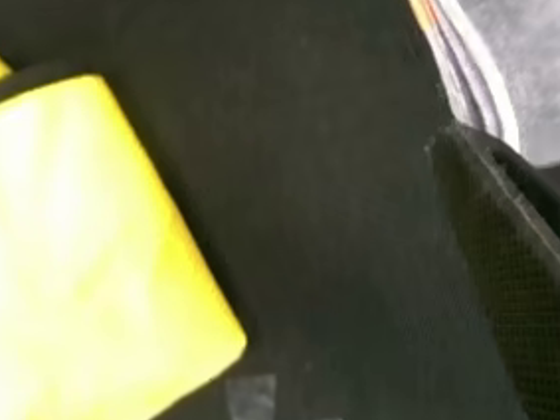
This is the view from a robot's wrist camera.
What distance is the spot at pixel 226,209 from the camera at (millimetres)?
It's roughly 274 millimetres from the lens.
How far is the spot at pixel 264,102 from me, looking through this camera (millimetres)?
It's 275 millimetres away.
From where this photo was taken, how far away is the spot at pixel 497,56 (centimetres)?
I'd estimate 28.5 centimetres.
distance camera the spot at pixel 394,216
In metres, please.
It's roughly 0.288 metres from the lens.
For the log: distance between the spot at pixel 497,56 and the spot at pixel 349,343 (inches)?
That's roughly 5.3 inches.
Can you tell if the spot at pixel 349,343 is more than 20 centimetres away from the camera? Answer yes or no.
Yes
